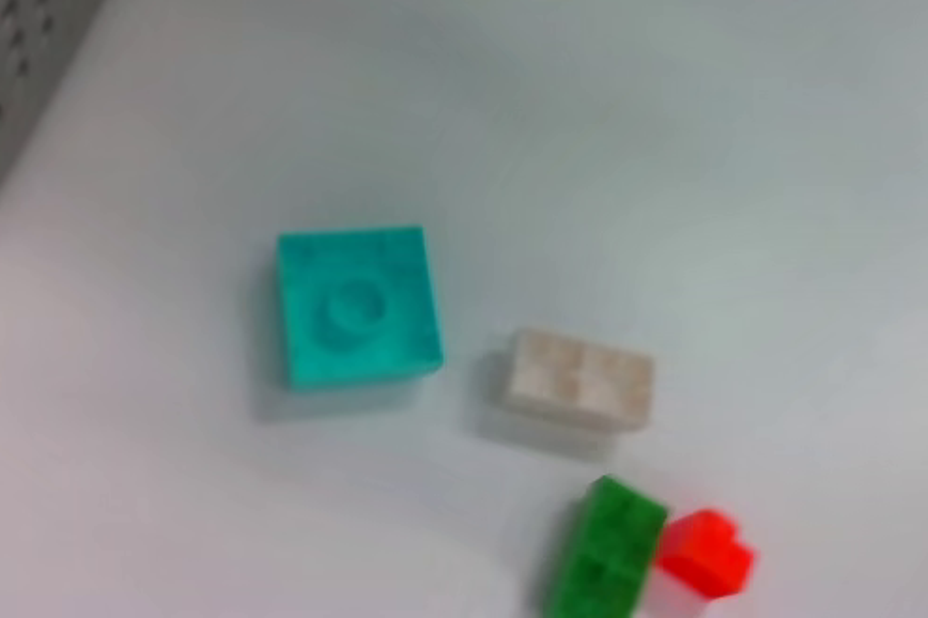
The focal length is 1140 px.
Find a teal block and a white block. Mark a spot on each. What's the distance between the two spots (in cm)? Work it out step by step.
Teal block: pixel (357, 299), depth ≈ 24.1 cm
White block: pixel (573, 382), depth ≈ 24.4 cm
Offset across the image ≈ 4.9 cm
Depth offset = 24.4 - 24.1 = 0.3 cm
Straight-line distance = √(offset across the image² + depth offset²) = √(4.9² + 0.3²) = 4.9 cm
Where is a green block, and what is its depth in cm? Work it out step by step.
Position in the image: (611, 547)
Edges: (570, 544), (647, 569)
Apparent size = √((647 - 570)² + (569 - 544)²) = 81 px
Actual size ≈ 1.6 cm
Depth = focal length × actual size / apparent size = 1140 × 1.6 / 81 = 22.5 cm
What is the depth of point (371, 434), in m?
0.238
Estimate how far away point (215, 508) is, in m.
0.223
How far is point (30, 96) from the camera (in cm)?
22.0
